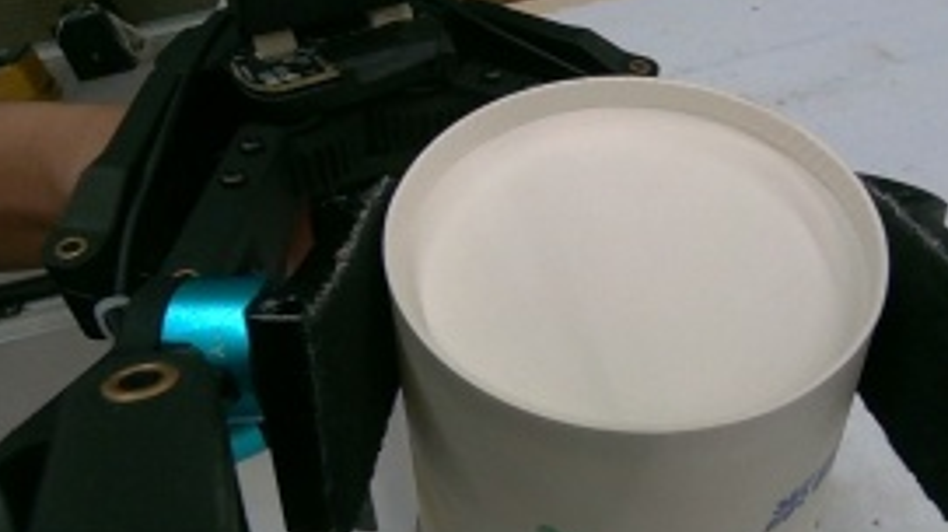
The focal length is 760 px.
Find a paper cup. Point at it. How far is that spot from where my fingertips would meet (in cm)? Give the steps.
Where the fingertips would meet: at (619, 316), depth ≈ 11.2 cm
Paper cup: at (638, 260), depth ≈ 8.5 cm
Forward = object depth − fingertip depth = 8.5 − 11.2 = -2.7 cm
Right of the fingertips ≈ 0.0 cm
Down from the fingertips ≈ -0.8 cm
Total distance = √(forward² + right² + down²) = √((-2.7)² + 0.0² + (-0.8)²) = 2.8 cm
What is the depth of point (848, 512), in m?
0.220
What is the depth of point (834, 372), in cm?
7.5
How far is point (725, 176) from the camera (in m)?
0.094
